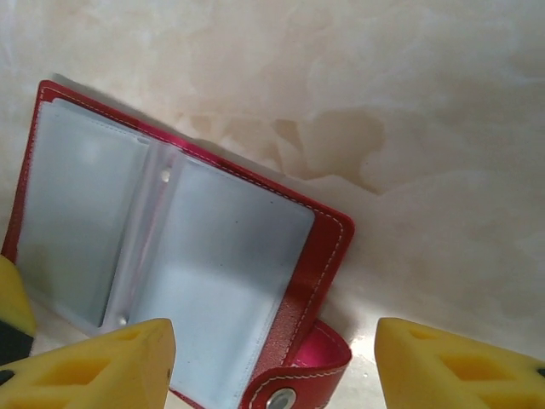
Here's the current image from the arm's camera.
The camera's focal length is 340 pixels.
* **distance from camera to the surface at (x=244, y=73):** 13 centimetres
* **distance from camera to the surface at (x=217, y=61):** 13 centimetres
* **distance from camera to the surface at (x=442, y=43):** 10 centimetres
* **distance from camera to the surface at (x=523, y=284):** 10 centimetres
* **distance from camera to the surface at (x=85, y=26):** 15 centimetres
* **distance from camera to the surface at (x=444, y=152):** 11 centimetres
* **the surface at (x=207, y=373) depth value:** 14 centimetres
